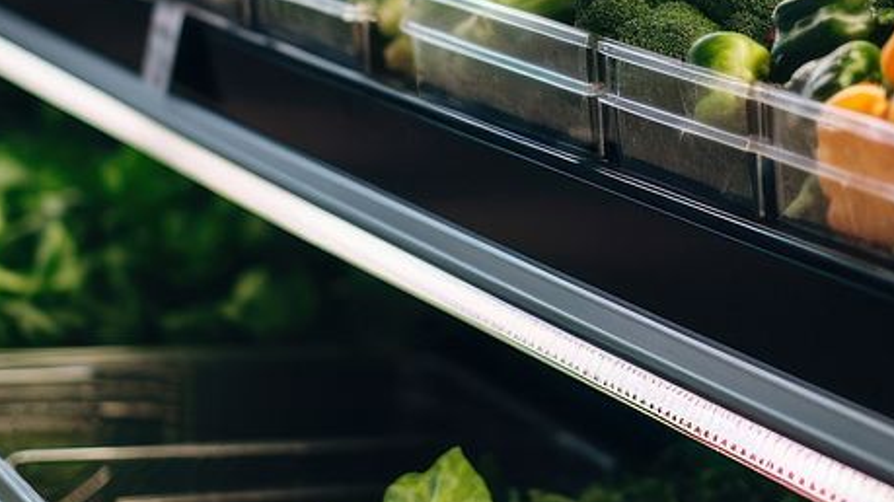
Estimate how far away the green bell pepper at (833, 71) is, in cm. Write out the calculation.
Edge pixels: (786, 87), (881, 51)
Real size ~ 7.7 cm
Size in pixels = sqrt((881 - 786)**2 + (87 - 51)**2) = 102 px
Focal length ~ 2130 px
Distance from the camera = focal length * real size / size in pixels = 2130 * 7.7 / 102 = 160.8 cm
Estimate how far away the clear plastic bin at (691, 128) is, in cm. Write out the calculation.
Edge pixels: (600, 44), (759, 215)
Real size ~ 18.0 cm
Size in pixels = sqrt((759 - 600)**2 + (215 - 44)**2) = 233 px
Distance from the camera = focal length * real size / size in pixels = 2130 * 18.0 / 233 = 164.5 cm
